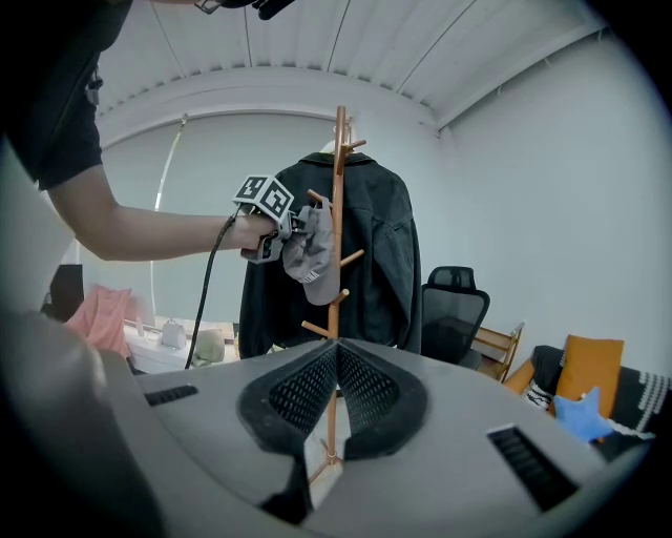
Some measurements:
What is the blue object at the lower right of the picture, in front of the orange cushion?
A star-shaped cushion
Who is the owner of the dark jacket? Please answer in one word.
Unknown
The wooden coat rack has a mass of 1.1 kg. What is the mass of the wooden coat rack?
The mass of the wooden coat rack is 1.1 kg.
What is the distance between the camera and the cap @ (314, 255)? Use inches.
Approximately 15.3 inches.
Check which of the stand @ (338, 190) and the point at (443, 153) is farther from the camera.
The point at (443, 153).
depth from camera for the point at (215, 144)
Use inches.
Approximately 41.1 inches.
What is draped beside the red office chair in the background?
The office chair in the background is black, not red.
